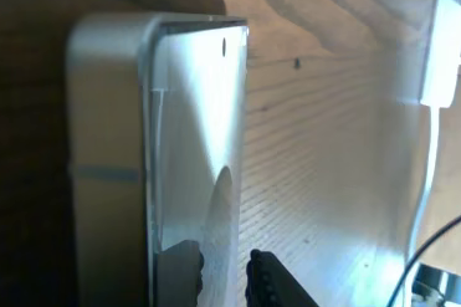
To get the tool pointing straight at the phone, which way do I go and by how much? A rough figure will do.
Left by 0 inches, up by 2 inches
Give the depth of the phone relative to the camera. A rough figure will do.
3 inches
